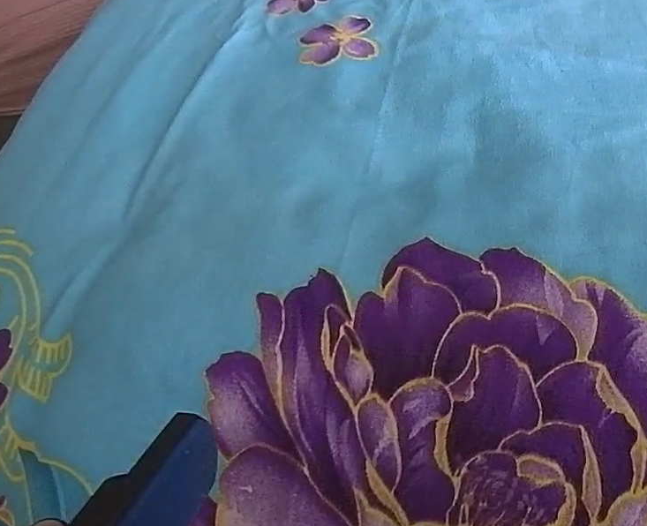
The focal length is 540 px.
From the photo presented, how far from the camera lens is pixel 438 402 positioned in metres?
0.154

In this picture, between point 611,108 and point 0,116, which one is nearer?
point 611,108

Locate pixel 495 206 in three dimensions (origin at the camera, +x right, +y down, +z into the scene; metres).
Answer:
(0.062, -0.021, 0.190)

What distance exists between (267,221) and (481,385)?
10.1 centimetres

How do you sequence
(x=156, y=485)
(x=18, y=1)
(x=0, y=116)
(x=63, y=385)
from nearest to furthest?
(x=156, y=485)
(x=63, y=385)
(x=18, y=1)
(x=0, y=116)

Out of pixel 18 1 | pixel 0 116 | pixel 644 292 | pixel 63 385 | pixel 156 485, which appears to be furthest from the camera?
pixel 0 116

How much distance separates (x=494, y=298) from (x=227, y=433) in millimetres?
97

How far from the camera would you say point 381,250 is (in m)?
0.190

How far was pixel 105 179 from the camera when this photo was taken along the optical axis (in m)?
0.242

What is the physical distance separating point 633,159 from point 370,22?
0.154 m

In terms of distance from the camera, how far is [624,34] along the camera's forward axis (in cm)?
22.7

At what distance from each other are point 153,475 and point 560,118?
0.200 m

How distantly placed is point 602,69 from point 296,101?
14.5cm

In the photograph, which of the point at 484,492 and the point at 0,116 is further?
the point at 0,116

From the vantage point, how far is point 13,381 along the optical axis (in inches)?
7.53

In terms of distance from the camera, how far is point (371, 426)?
0.510 ft

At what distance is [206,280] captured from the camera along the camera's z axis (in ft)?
0.648

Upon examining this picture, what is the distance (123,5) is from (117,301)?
257 millimetres

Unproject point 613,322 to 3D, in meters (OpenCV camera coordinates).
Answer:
(0.092, 0.020, 0.154)

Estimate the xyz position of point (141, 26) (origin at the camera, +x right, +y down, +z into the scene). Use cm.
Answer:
(-12.5, -15.0, 31.7)

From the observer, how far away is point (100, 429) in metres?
0.174

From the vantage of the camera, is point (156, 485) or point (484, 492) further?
point (484, 492)

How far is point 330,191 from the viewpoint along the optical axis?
0.687 feet
